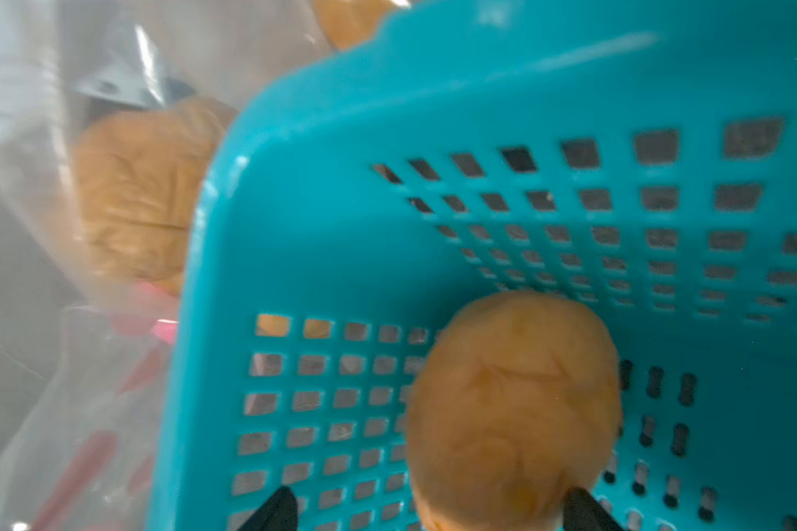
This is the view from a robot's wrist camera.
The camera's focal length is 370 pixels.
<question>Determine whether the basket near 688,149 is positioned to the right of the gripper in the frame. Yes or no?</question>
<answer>yes</answer>
